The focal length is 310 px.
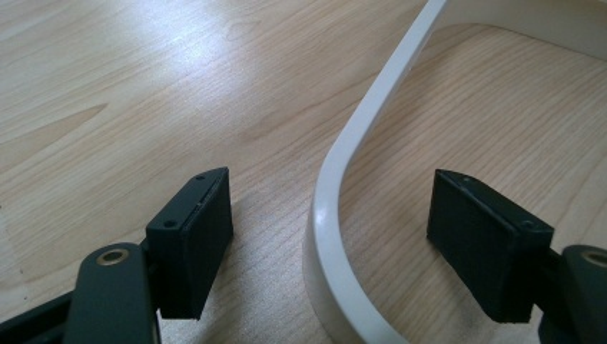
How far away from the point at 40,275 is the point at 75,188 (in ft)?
0.102

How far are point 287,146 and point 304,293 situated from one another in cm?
5.5

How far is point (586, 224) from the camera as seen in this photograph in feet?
0.351

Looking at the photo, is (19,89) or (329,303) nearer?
(329,303)

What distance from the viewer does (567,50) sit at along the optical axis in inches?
5.95

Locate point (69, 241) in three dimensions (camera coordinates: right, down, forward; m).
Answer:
(-0.079, 0.023, 0.104)

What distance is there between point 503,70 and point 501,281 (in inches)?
4.64

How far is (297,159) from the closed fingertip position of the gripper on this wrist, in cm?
1.8

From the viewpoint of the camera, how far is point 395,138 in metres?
0.125

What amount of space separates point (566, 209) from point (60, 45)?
0.231 m

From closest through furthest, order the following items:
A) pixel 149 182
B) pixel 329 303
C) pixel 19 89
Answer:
pixel 329 303, pixel 149 182, pixel 19 89

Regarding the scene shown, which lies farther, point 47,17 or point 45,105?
point 47,17

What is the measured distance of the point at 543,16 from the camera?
15.3cm

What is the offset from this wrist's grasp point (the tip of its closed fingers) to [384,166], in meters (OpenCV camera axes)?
(0.021, -0.009, 0.005)

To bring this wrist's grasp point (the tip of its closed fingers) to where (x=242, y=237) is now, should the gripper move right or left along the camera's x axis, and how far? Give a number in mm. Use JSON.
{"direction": "left", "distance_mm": 30}

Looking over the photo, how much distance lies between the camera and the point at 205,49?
151mm

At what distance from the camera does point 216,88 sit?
138 millimetres

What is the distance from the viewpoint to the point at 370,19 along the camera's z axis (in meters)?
0.163

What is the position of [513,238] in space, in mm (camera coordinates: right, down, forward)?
(42, 13, 61)

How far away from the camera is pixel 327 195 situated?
8.0cm

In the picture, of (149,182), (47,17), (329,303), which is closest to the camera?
(329,303)

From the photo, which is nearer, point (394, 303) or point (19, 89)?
point (394, 303)

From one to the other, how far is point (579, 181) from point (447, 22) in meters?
0.097

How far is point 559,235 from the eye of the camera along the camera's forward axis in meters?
0.105

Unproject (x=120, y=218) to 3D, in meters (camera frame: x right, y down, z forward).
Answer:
(-0.064, 0.016, 0.108)

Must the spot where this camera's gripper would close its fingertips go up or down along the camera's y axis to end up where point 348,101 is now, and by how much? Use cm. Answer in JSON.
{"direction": "up", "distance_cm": 3.8}

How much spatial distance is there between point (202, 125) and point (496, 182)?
11.6 centimetres
